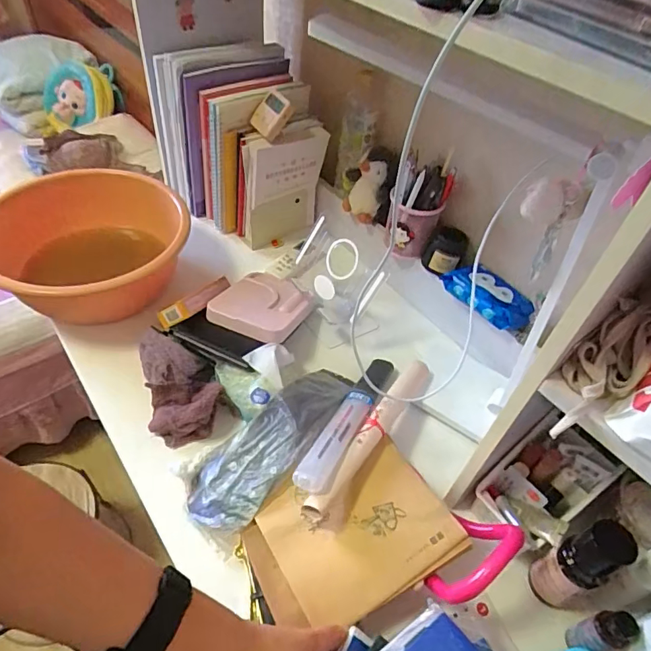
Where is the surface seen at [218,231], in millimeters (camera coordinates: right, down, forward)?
(-212, -187, 942)

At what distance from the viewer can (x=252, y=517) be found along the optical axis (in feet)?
1.77

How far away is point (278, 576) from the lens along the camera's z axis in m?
0.51

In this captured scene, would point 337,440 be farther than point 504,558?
Yes

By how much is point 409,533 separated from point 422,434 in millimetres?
186

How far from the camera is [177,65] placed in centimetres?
74.6

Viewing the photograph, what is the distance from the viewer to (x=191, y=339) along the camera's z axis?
2.210 ft

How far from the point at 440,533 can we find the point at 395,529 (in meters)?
0.05

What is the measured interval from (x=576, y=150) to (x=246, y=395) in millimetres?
465

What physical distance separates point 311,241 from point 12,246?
0.55 m

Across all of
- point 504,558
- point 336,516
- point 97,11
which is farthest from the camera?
point 97,11

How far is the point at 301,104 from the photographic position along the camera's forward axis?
80.7 cm

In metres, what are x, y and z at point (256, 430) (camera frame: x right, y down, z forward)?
(-0.087, 0.132, 0.599)

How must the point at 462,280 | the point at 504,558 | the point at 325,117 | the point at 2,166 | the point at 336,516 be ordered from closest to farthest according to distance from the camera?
the point at 504,558, the point at 336,516, the point at 462,280, the point at 325,117, the point at 2,166

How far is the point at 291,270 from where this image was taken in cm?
85.7

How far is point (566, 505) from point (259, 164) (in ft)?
2.21

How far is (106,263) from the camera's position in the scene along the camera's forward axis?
2.797 ft

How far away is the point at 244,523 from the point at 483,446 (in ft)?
0.92

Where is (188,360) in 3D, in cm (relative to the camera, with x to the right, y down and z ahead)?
(-19.6, 5.0, 67.7)

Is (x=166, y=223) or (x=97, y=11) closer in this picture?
(x=166, y=223)

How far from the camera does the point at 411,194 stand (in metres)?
0.72

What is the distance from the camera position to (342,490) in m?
0.54

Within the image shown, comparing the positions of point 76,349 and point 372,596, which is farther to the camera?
point 76,349
